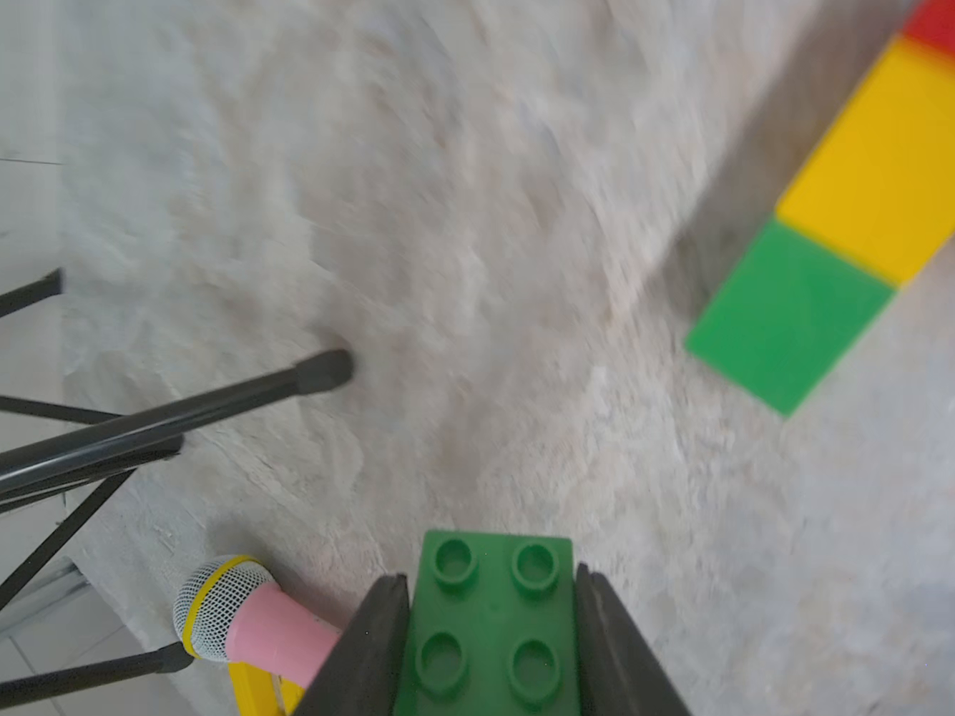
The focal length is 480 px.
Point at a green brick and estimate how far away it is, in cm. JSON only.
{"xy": [492, 621], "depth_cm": 7.7}
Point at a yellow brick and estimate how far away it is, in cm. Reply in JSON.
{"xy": [936, 126], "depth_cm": 10.3}
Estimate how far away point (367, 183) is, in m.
0.211
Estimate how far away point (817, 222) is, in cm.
11.6
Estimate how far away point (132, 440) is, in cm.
18.6
